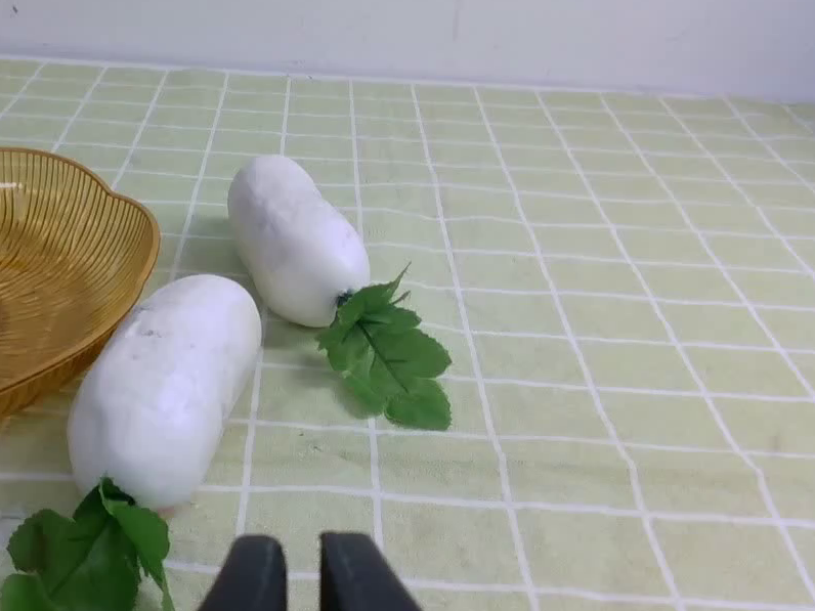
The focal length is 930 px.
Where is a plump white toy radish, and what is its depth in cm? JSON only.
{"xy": [299, 242], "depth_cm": 39.5}
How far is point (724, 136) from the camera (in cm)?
66.1
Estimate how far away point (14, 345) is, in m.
0.407
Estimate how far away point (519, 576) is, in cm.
31.2
